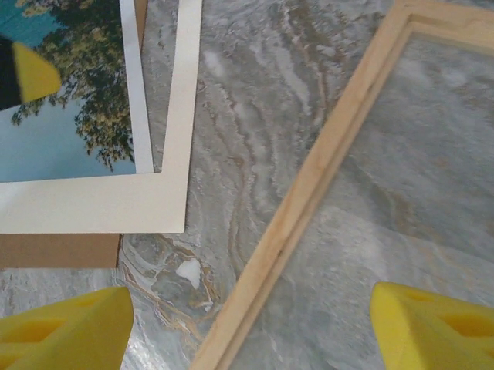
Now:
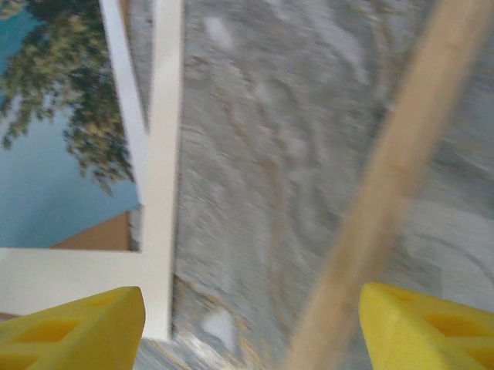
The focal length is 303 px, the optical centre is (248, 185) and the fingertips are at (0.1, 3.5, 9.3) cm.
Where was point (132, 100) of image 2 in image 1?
[139, 101]
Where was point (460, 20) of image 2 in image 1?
[363, 86]
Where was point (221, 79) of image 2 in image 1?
[212, 96]
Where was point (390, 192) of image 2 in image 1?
[313, 181]
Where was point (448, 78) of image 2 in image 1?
[354, 118]
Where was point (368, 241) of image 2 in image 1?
[296, 210]
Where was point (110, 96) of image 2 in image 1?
[121, 95]
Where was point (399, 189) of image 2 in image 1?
[319, 180]
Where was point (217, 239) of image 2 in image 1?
[195, 209]
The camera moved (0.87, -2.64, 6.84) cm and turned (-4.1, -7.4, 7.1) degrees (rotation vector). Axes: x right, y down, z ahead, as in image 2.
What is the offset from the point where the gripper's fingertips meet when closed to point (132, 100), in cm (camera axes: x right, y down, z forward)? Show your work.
Match in image 1: (139, 101)
Lens distortion: small
Corrected for the turn = (139, 101) rotated by (4.1, 7.4, -7.1) degrees = (169, 93)
Shift in x = 169 − 132 = 37 px
Pixels from centre = 169 − 248 = -79 px
Depth = (focal length × move right − pixels from centre × move ahead) ÷ shift = (303 × 0.87 − (-79) × 6.84) ÷ 37 = (263.61 − (-540.36)) ÷ 37 = 803.97 ÷ 37 = 21.7 cm
Right of the camera = (x − centre x) × depth ÷ focal length = (132 − 248) × 21.7 ÷ 303 = -8.3 cm
Down from the camera = (y − centre y) × depth ÷ focal length = (100 − 185) × 21.7 ÷ 303 = -6.1 cm
Offset = (right, down, depth) − fingertips = (-8.3, -6.1, 21.7) − (0.1, 3.5, 9.3) = (-8.4, -9.6, 12.4) cm
Would closing now pinch that exact spot? no
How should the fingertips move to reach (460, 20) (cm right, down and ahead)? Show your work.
Match in image 1: (363, 86)
Lens distortion: small
Corrected for the turn = (363, 86) rotated by (4.1, 7.4, -7.1) degrees = (398, 37)
Shift in x = 398 − 460 = -62 px
Pixels from centre = 398 − 248 = 150 px
Depth = (focal length × move right − pixels from centre × move ahead) ÷ shift = (303 × 0.87 − 150 × 6.84) ÷ (-62) = (263.61 − 1026) ÷ (-62) = -762.39 ÷ (-62) = 12.3 cm
Right of the camera ≈ 8.7 cm
Down from the camera ≈ -6.8 cm
Offset = (right, down, depth) − fingertips = (8.7, -6.8, 12.3) − (0.1, 3.5, 9.3) = (8.6, -10.3, 3.0) cm
Would closing now pinch that exact spot? no
